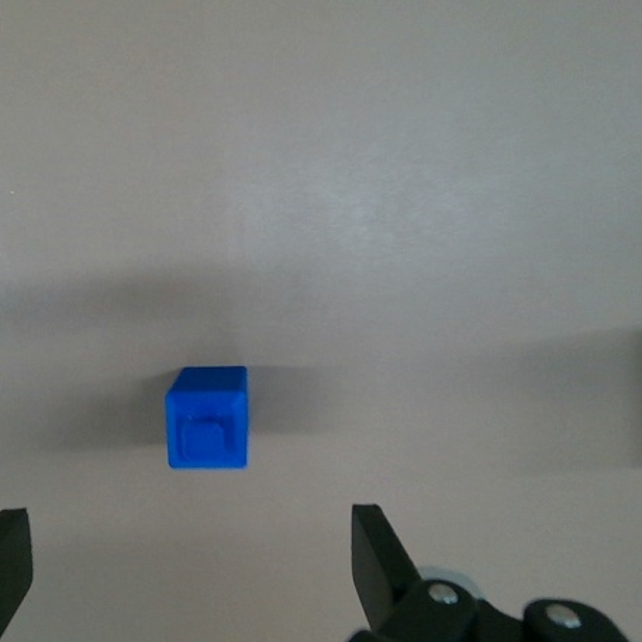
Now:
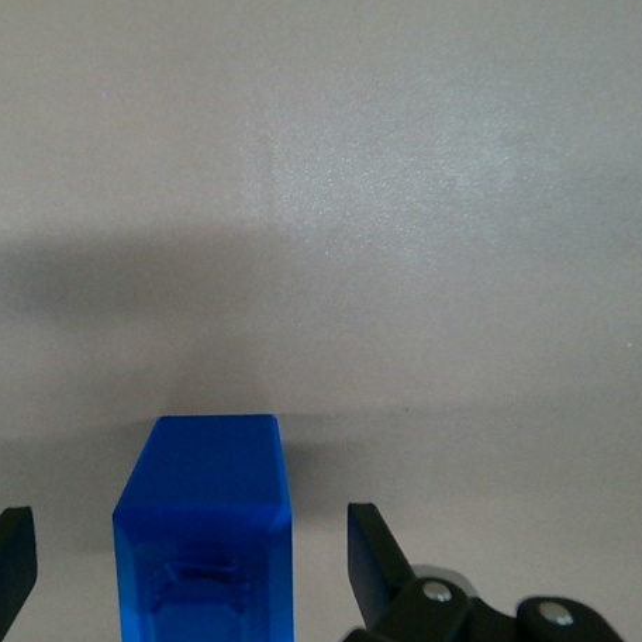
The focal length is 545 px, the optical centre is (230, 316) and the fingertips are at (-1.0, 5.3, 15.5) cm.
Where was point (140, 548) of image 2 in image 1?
[177, 409]
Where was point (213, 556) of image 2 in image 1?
[210, 415]
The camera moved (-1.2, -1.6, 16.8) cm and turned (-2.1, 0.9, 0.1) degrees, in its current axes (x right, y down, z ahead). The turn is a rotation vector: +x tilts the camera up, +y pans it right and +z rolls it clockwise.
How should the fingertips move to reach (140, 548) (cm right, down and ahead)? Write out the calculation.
Same point in image 1: (177, 409)
Lens distortion: small
Corrected for the turn = (177, 409) rotated by (2.1, -0.9, -0.1) degrees = (169, 389)
Shift in y = 389 − 548 = -159 px
Pixels from centre = 389 − 316 = 73 px
Depth = (focal length × move down − pixels from centre × move ahead) ÷ shift = (545 × (-1.6) − 73 × 16.8) ÷ (-159) = (-872 − 1226.4) ÷ (-159) = -2098.4 ÷ (-159) = 13.2 cm
Right of the camera = (x − centre x) × depth ÷ focal length = (140 − 230) × 13.2 ÷ 545 = -2.2 cm
Down from the camera = (y − centre y) × depth ÷ focal length = (548 − 316) × 13.2 ÷ 545 = 5.6 cm
Offset = (right, down, depth) − fingertips = (-2.2, 5.6, 13.2) − (-1.0, 5.3, 15.5) = (-1.2, 0.3, -2.3) cm
Between the fingers? yes
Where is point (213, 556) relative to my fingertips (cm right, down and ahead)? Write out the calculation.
Same point in image 1: (210, 415)
Lens distortion: small
Corrected for the turn = (210, 415) rotated by (2.1, -0.9, -0.1) degrees = (202, 395)
Shift in y = 395 − 556 = -161 px
Pixels from centre = 395 − 316 = 79 px
Depth = (focal length × move down − pixels from centre × move ahead) ÷ shift = (545 × (-1.6) − 79 × 16.8) ÷ (-161) = (-872 − 1327.2) ÷ (-161) = -2199.2 ÷ (-161) = 13.7 cm
Right of the camera = (x − centre x) × depth ÷ focal length = (213 − 230) × 13.7 ÷ 545 = -0.4 cm
Down from the camera = (y − centre y) × depth ÷ focal length = (556 − 316) × 13.7 ÷ 545 = 6.0 cm
Offset = (right, down, depth) − fingertips = (-0.4, 6.0, 13.7) − (-1.0, 5.3, 15.5) = (0.6, 0.7, -1.8) cm
Between the fingers? yes
